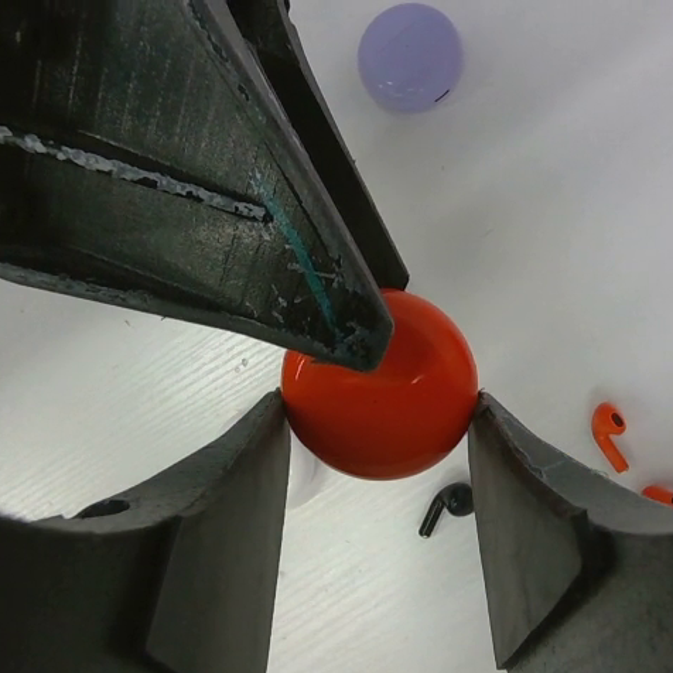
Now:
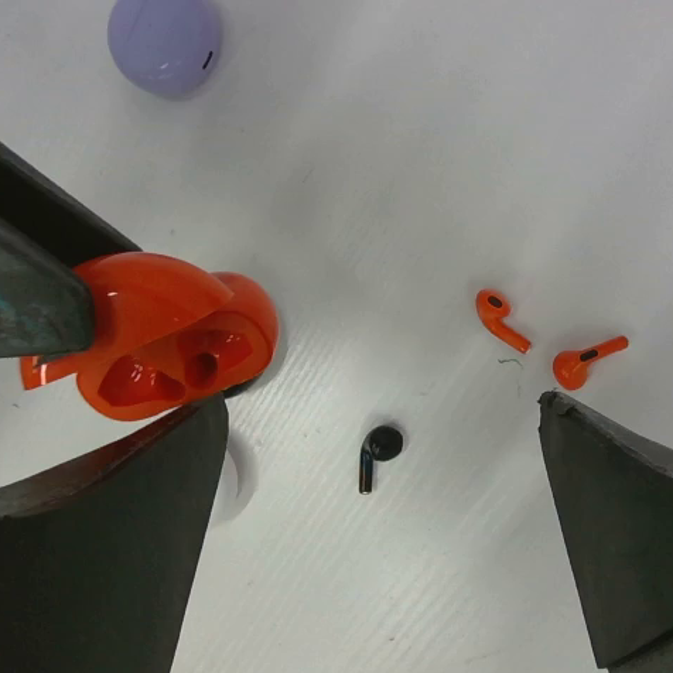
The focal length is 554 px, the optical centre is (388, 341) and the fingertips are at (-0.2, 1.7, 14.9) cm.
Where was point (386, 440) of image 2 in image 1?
[465, 499]
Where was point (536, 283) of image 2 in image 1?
[652, 415]
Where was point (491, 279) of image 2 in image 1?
[614, 395]
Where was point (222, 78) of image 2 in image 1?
[443, 112]
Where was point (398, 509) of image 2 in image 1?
[444, 561]
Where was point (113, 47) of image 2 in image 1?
[363, 52]
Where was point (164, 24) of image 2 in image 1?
[419, 50]
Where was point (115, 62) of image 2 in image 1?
[357, 64]
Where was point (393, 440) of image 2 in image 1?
[470, 500]
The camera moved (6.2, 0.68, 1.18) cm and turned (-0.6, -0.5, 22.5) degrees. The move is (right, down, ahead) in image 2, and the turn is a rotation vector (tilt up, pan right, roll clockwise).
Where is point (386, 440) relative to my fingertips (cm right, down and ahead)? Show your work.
Match in image 1: (465, 499)
Lens distortion: small
Corrected for the turn = (465, 499) rotated by (0.6, 0.5, -22.5) degrees = (523, 451)
Disparity in x = 523 − 386 = 137 px
Pixels from centre = 523 − 388 = 135 px
Depth = (focal length × move right − pixels from centre × move ahead) / disparity = (554 × 6.2 − 135 × 1.18) / 137 = (3434.8 − 159.3) / 137 = 3275.5 / 137 = 23.9 cm
Right of the camera = (x − centre x) × depth / focal length = (386 − 388) × 23.9 / 554 = -0.1 cm
Down from the camera = (y − centre y) × depth / focal length = (440 − 341) × 23.9 / 554 = 4.3 cm
Offset = (right, down, depth) − fingertips = (-0.1, 4.3, 23.9) − (-0.2, 1.7, 14.9) = (0.1, 2.6, 9.0) cm
Between the fingers? no
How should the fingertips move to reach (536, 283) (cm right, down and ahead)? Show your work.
Match in image 1: (652, 415)
Lens distortion: small
Corrected for the turn = (652, 415) rotated by (0.6, 0.5, -22.5) degrees = (665, 302)
Disparity in x = 665 − 536 = 129 px
Pixels from centre = 665 − 388 = 277 px
Depth = (focal length × move right − pixels from centre × move ahead) / disparity = (554 × 6.2 − 277 × 1.18) / 129 = (3434.8 − 326.86) / 129 = 3107.94 / 129 = 24.1 cm
Right of the camera = (x − centre x) × depth / focal length = (536 − 388) × 24.1 / 554 = 6.4 cm
Down from the camera = (y − centre y) × depth / focal length = (283 − 341) × 24.1 / 554 = -2.5 cm
Offset = (right, down, depth) − fingertips = (6.4, -2.5, 24.1) − (-0.2, 1.7, 14.9) = (6.6, -4.2, 9.2) cm
Between the fingers? no
